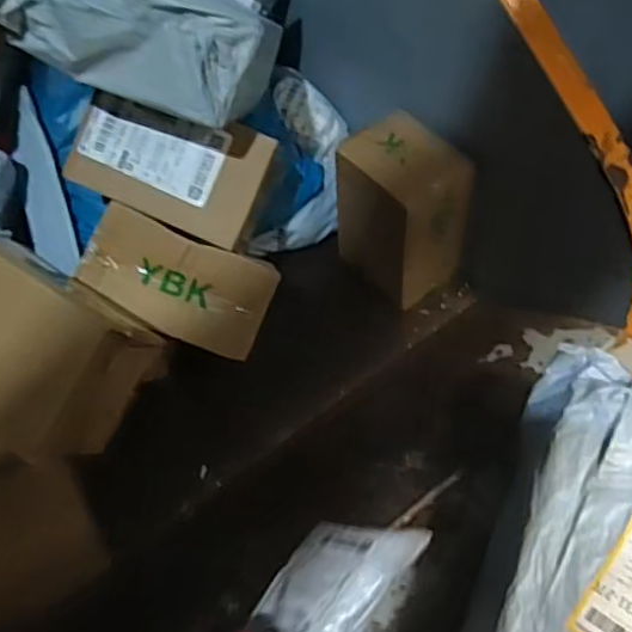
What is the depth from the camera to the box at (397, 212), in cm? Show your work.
Opposite edges: (402, 112), (402, 310)
True size across the line of sight ≈ 22.2 cm
Size in pixels = 310 - 112 = 198 px
Focal length ≈ 690 px
Depth = focal length × true size / size in pixels = 690 × 22.2 / 198 = 77.4 cm
